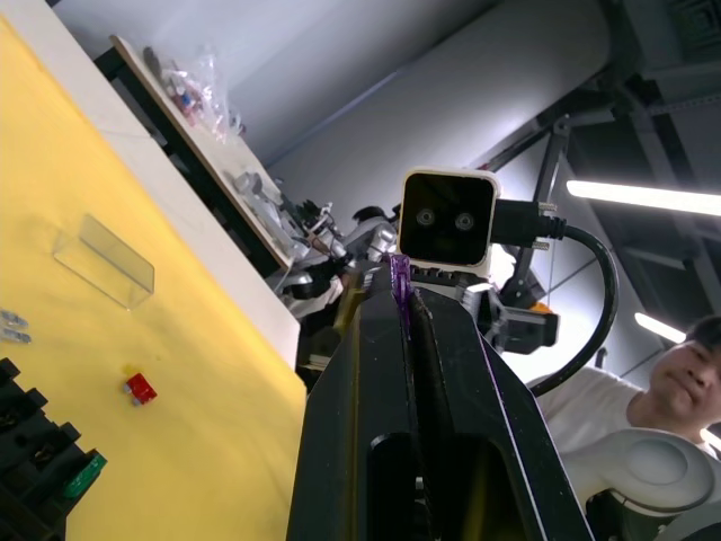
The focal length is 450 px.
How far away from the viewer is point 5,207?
26.5cm

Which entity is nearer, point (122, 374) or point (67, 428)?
point (67, 428)

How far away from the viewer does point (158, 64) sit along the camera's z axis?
1.182 metres

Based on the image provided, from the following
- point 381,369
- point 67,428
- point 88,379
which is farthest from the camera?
point 88,379

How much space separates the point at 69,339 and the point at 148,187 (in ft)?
1.255

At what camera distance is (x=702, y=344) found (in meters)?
0.820

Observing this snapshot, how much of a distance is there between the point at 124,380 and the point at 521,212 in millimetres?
249

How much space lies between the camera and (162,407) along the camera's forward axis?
28.4 centimetres

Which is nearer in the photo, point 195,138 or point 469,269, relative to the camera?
point 469,269

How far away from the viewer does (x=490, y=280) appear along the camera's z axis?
21.7 centimetres

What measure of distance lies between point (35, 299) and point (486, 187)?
25.0 centimetres

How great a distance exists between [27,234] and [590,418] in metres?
0.958

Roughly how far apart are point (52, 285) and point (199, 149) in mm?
959

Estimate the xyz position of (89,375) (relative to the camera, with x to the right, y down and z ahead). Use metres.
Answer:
(-0.152, 0.060, 0.245)

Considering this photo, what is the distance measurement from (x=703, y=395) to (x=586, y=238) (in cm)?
81.1

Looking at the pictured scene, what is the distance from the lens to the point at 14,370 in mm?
164

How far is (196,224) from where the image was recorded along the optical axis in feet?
2.125

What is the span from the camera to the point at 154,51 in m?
1.194

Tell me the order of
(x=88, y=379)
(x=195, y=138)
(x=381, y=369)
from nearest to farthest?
(x=381, y=369) < (x=88, y=379) < (x=195, y=138)

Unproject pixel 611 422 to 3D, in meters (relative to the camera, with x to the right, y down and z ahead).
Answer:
(0.496, 0.302, 0.865)

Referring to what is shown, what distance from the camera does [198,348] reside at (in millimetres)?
378

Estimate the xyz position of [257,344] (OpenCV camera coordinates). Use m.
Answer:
(-0.119, 0.086, 0.511)

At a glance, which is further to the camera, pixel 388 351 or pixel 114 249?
pixel 114 249
